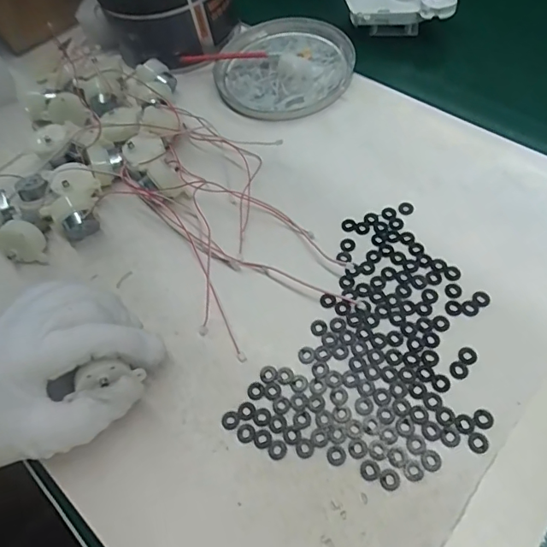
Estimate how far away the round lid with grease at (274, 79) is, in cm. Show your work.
Opposite edges: (213, 68), (354, 68)
Physical span ~ 13.4 cm
Span in the image = 354 - 213 = 141 px
Focal length ~ 480 px
Depth = focal length * physical span / span in the image = 480 * 13.4 / 141 = 45.6 cm
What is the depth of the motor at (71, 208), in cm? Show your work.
Opposite edges: (72, 163), (72, 243)
Physical span ~ 6.2 cm
Span in the image = 243 - 163 = 80 px
Depth = focal length * physical span / span in the image = 480 * 6.2 / 80 = 37.2 cm
